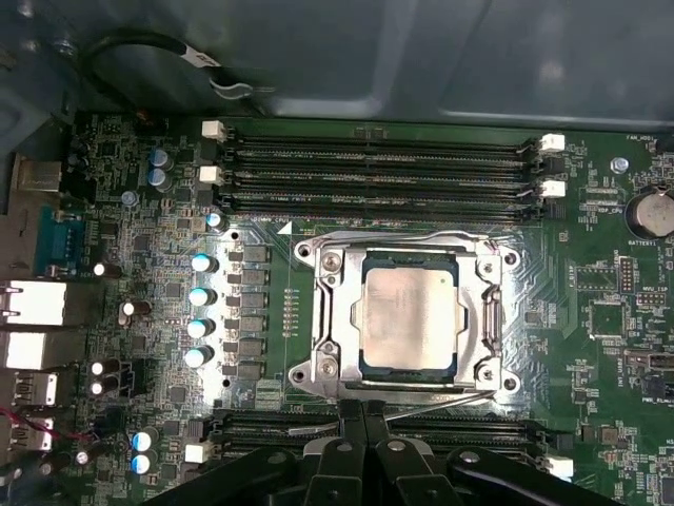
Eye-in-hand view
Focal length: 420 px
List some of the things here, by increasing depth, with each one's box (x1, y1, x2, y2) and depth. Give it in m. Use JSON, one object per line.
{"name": "red wire", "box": [0, 408, 93, 441], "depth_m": 0.166}
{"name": "black cable", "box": [79, 28, 264, 119], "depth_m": 0.170}
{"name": "blue and silver capacitor", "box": [131, 450, 157, 475], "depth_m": 0.175}
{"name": "blue and silver capacitor", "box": [132, 427, 159, 452], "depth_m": 0.175}
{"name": "blue and silver capacitor", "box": [183, 346, 215, 368], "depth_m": 0.178}
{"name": "blue and silver capacitor", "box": [186, 318, 216, 338], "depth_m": 0.179}
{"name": "blue and silver capacitor", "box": [189, 288, 217, 307], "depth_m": 0.180}
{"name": "silver CPU processor", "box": [289, 231, 521, 404], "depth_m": 0.180}
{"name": "blue and silver capacitor", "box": [192, 253, 219, 272], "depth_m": 0.181}
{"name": "blue and silver capacitor", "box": [205, 212, 227, 233], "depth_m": 0.183}
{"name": "blue and silver capacitor", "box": [147, 169, 173, 193], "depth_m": 0.185}
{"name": "blue and silver capacitor", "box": [148, 148, 174, 171], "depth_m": 0.186}
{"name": "green motherboard", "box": [65, 115, 674, 506], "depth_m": 0.187}
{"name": "black RAM slot", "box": [233, 179, 527, 206], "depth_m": 0.190}
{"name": "black RAM slot", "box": [233, 163, 532, 184], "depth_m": 0.190}
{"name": "black RAM slot", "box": [237, 137, 536, 158], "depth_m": 0.191}
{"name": "black RAM slot", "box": [224, 201, 541, 225], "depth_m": 0.191}

